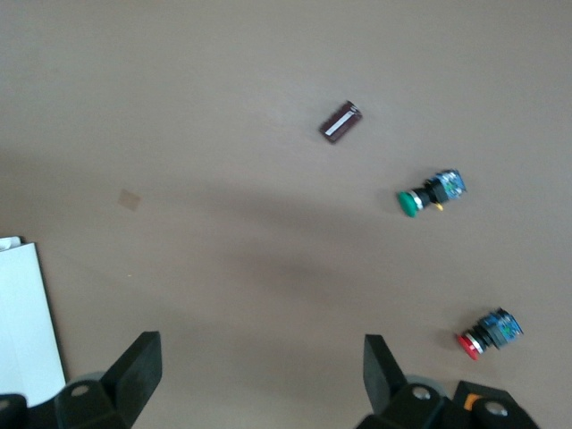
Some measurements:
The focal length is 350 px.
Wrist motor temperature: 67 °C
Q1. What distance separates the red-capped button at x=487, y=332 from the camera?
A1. around 48.1 centimetres

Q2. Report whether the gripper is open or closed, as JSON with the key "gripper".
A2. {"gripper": "open"}

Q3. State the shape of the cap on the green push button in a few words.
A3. Round, like a disc

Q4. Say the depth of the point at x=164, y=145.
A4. around 48.4 centimetres

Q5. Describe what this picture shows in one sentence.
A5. Two push buttons, one green and one red, and a small dark brown object with a white stripe lie on a beige surface, with a white panel at the left edge and black gripper fingers at the bottom.

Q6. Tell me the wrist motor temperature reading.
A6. 67 °C

